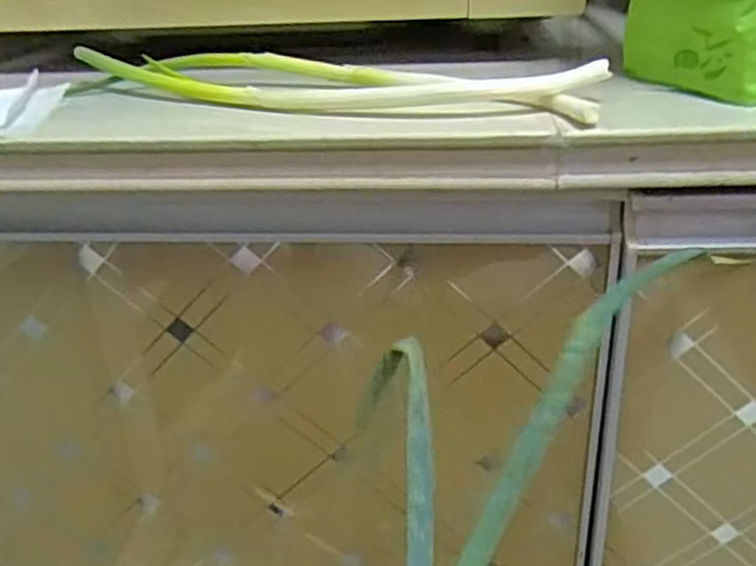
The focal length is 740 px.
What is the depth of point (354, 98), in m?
0.449
